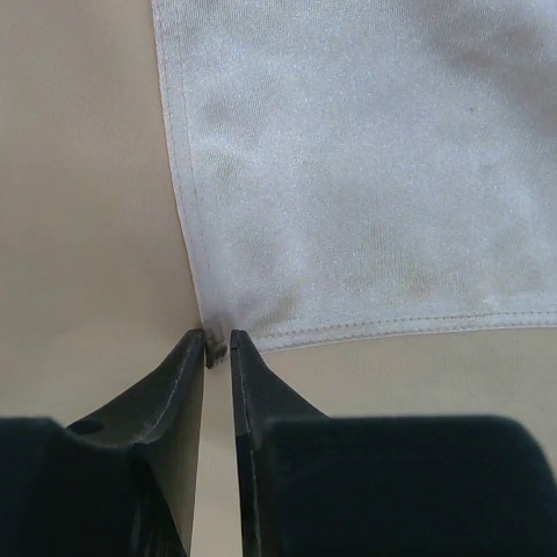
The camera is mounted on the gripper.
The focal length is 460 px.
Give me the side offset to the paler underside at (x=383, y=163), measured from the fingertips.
54 mm right

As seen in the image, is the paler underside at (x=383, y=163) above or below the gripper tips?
above

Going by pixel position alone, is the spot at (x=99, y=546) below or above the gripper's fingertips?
below

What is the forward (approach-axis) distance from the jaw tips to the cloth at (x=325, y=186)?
38 mm

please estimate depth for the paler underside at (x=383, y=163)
147 mm

